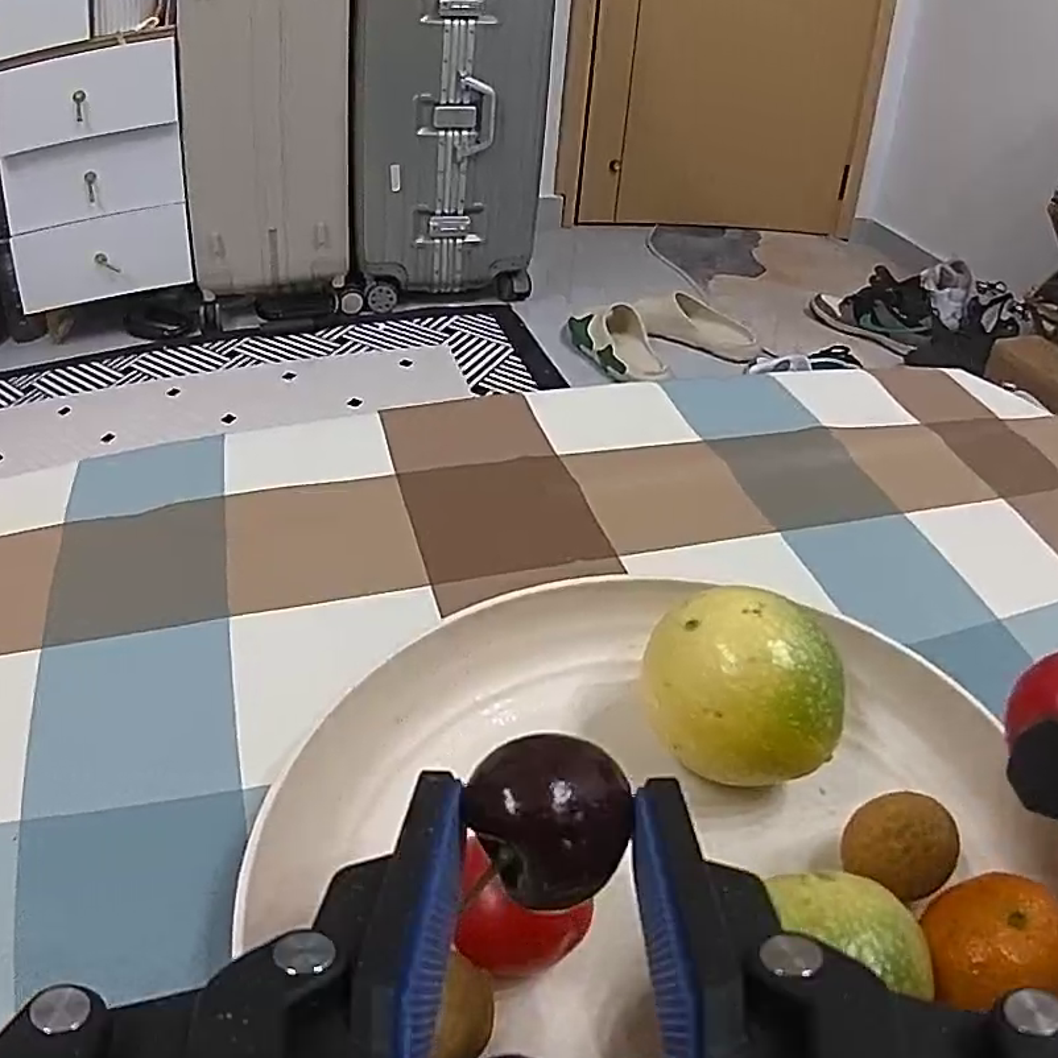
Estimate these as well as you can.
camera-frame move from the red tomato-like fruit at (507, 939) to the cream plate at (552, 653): 9 mm right, 52 mm up and 75 mm forward
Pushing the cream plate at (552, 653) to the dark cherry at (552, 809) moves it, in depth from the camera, closer
